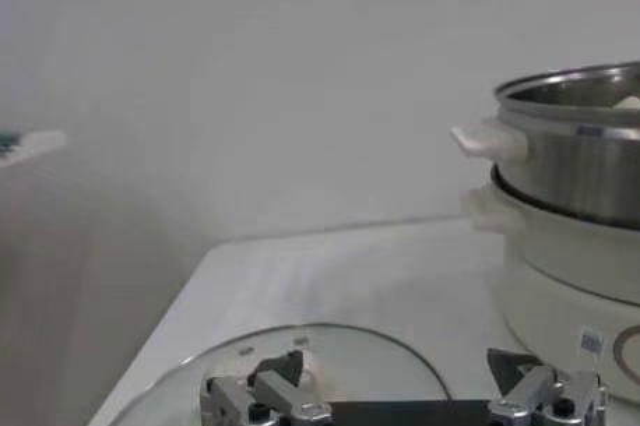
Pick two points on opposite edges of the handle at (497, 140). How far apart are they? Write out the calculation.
Real span ≈ 5.2 cm
Edge pixels: (456, 140), (526, 140)
Span in pixels = 526 - 456 = 70 px
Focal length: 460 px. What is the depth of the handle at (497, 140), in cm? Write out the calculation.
Depth = focal length * real span / span in pixels = 460 * 5.2 / 70 = 34.2 cm
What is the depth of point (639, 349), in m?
0.308
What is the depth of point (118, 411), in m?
0.398
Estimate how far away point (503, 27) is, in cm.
61.2
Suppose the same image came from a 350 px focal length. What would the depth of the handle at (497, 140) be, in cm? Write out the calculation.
Depth = focal length * real span / span in pixels = 350 * 5.2 / 70 = 26.0 cm
